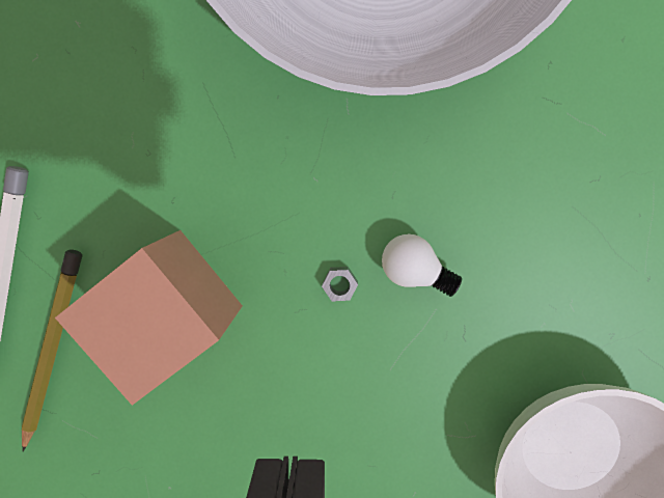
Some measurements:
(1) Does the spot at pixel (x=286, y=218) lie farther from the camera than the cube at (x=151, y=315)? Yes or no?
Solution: Yes
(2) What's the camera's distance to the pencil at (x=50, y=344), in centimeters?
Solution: 27.9 cm
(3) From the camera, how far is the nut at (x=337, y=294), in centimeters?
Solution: 27.0 cm
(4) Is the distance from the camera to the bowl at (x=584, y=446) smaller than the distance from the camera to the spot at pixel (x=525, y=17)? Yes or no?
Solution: No
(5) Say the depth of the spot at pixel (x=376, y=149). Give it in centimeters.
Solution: 26.2 cm
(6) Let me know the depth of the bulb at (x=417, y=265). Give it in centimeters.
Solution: 24.6 cm
